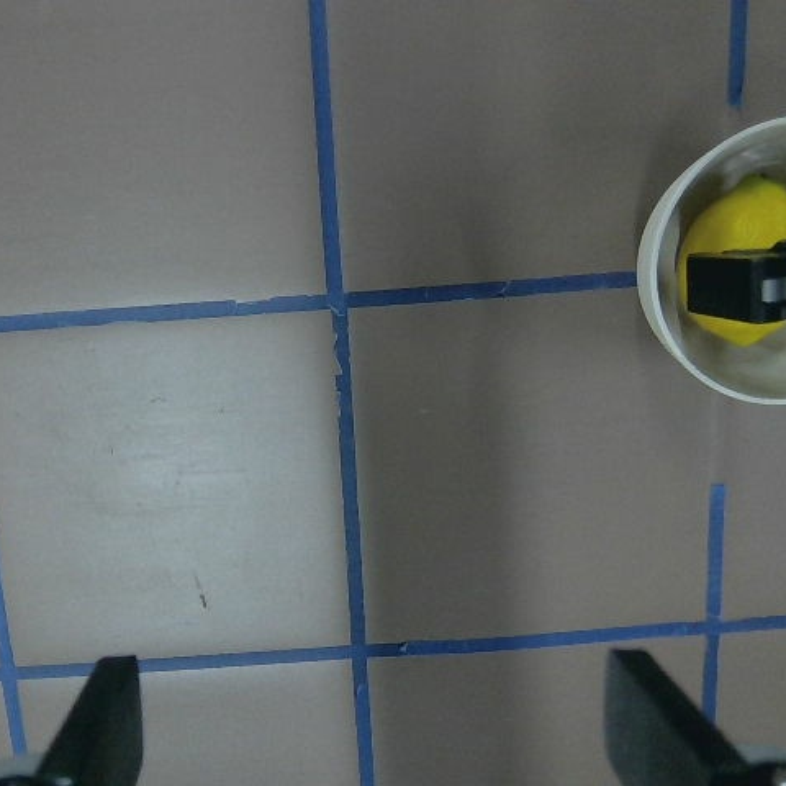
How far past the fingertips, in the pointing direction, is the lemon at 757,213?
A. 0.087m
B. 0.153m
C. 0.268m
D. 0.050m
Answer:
C. 0.268m
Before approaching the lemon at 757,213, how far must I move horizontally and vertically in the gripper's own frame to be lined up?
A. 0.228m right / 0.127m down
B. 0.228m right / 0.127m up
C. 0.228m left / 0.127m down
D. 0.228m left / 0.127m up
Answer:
B. 0.228m right / 0.127m up
